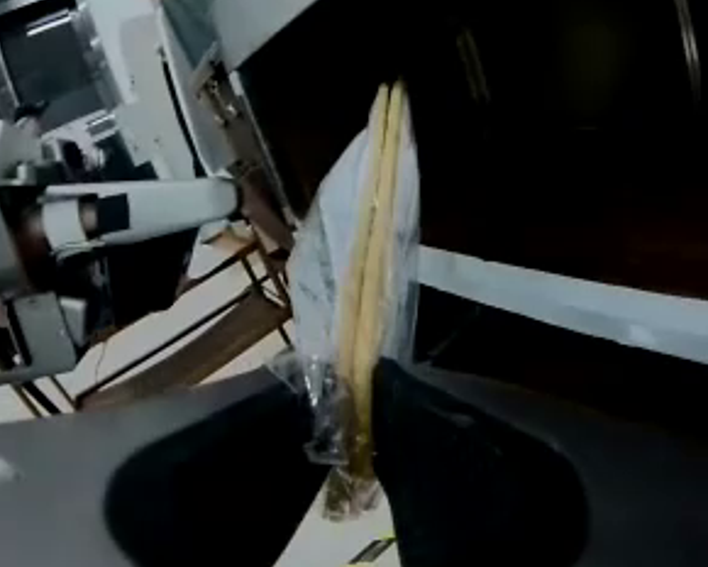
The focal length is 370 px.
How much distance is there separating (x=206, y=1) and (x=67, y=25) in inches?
111.28

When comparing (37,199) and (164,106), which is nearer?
(37,199)

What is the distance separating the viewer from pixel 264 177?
18.83 inches

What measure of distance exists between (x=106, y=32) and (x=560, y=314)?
3.521 meters

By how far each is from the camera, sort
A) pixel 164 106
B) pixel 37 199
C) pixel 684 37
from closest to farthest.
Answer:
1. pixel 37 199
2. pixel 684 37
3. pixel 164 106

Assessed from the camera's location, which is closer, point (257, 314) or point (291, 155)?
point (291, 155)

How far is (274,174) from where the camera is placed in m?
0.420

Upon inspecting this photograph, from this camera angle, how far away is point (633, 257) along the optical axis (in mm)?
227

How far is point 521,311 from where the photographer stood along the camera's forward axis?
0.836 ft

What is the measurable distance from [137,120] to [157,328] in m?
1.359

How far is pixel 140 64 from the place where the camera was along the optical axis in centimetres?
179.1

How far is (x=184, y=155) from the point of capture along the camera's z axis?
210.7 cm

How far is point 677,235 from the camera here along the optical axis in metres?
0.224

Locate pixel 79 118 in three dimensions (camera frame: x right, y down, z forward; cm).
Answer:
(-232.3, -123.3, 245.0)

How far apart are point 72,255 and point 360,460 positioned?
0.172 m

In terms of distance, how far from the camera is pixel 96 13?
6.889 feet

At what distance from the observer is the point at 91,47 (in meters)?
2.243

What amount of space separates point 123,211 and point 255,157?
0.372m

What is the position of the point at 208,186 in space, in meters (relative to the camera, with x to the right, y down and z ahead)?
(-0.081, -0.050, 0.191)

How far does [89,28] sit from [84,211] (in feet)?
11.184

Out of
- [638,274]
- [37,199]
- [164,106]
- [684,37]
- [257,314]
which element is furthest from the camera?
[164,106]

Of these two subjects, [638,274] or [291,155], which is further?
[291,155]

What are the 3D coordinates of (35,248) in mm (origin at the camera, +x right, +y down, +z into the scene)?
(-170, -9, 164)
